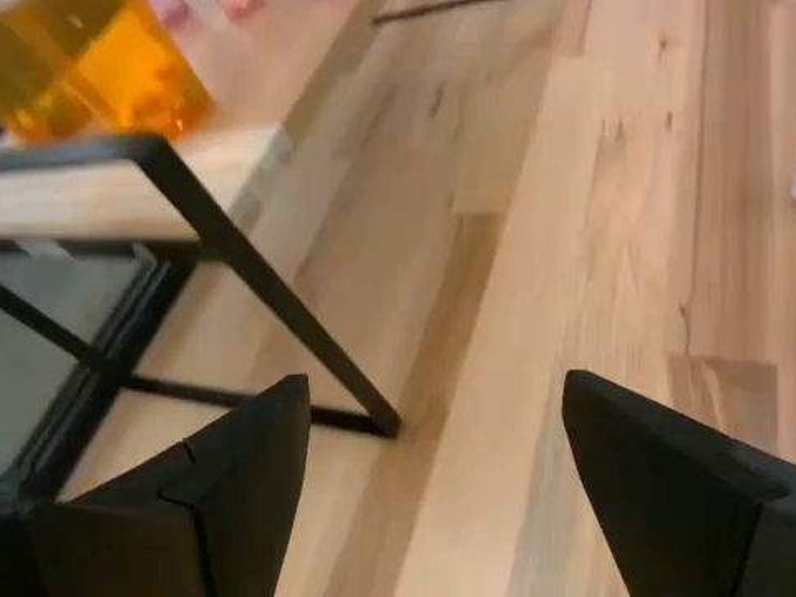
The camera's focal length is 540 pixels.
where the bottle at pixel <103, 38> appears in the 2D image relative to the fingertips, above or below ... above
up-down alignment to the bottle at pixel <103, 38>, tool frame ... 78 millimeters up
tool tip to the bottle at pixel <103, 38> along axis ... 101 millimeters
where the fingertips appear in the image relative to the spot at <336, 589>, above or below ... above
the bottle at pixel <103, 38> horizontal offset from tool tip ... 105 millimeters to the left
